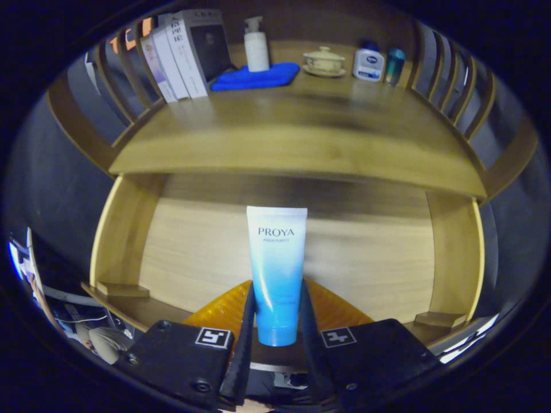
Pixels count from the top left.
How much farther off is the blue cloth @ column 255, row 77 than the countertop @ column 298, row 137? Roughly 6.6 cm.
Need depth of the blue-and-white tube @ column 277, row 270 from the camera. Roughly 11.7 cm.
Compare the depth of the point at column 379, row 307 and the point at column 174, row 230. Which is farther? The point at column 174, row 230.
